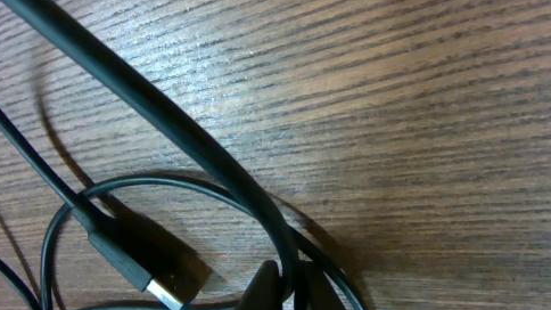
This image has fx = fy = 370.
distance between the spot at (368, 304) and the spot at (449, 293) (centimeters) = 2
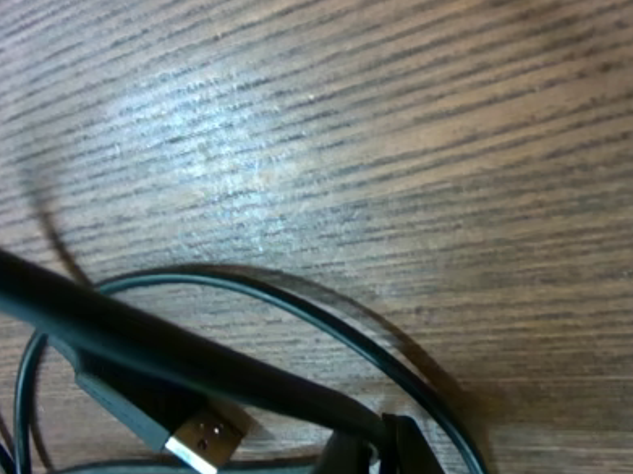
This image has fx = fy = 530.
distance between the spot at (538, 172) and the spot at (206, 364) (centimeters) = 6
